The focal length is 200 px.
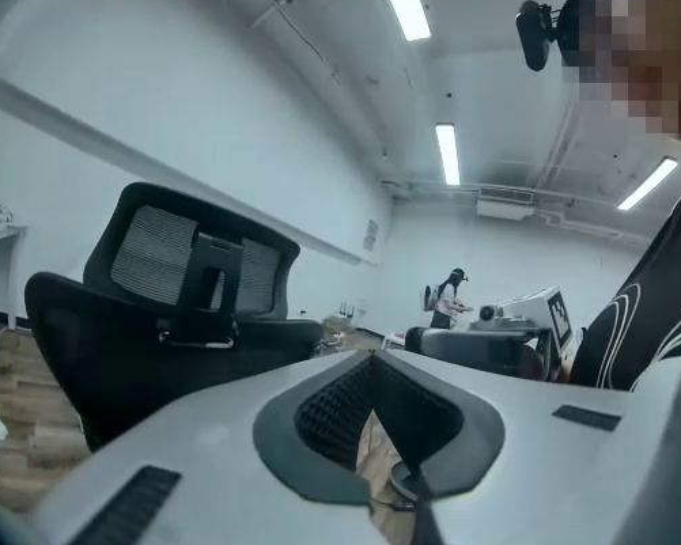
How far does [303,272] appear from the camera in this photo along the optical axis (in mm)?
2728

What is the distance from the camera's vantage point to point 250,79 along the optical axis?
4.509 feet

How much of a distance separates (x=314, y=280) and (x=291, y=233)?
0.807 m

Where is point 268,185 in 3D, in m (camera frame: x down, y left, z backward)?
(-0.864, 0.745, -1.930)

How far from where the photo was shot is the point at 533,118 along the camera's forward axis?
133.4 cm

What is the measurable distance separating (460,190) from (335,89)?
101.05 inches

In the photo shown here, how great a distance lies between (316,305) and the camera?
3070 millimetres

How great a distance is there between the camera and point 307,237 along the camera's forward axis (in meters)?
2.623

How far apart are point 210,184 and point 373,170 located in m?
2.605

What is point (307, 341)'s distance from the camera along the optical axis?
423 mm

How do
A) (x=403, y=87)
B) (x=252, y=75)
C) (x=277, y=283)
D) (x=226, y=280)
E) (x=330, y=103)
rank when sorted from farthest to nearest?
(x=330, y=103) → (x=403, y=87) → (x=252, y=75) → (x=277, y=283) → (x=226, y=280)

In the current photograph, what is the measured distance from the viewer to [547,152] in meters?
1.626

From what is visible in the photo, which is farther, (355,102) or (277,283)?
(355,102)

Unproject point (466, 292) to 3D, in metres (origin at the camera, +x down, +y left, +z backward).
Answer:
(0.402, -2.209, -3.218)

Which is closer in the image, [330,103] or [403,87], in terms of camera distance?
[403,87]

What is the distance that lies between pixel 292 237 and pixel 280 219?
0.332m

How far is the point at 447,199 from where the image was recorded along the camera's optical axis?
3.487 metres

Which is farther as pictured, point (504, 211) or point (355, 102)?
point (504, 211)

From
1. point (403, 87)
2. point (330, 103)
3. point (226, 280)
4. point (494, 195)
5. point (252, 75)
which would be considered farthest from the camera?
point (494, 195)

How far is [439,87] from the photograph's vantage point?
1556mm

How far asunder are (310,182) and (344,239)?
3.449ft

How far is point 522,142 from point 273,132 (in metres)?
3.031

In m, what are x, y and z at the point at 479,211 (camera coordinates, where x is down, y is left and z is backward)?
(-1.025, -2.375, -2.945)
